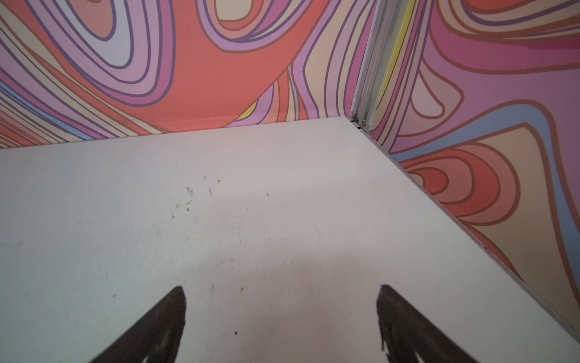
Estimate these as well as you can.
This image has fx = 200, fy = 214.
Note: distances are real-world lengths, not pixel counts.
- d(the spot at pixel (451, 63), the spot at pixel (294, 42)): 9.5 in
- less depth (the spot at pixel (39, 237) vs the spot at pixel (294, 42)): the spot at pixel (39, 237)
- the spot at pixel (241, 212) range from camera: 9.5 in
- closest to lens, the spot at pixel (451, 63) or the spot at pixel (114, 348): the spot at pixel (114, 348)
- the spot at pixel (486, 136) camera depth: 9.8 in
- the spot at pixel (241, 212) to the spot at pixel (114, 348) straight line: 7.1 in
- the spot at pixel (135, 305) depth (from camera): 6.6 in
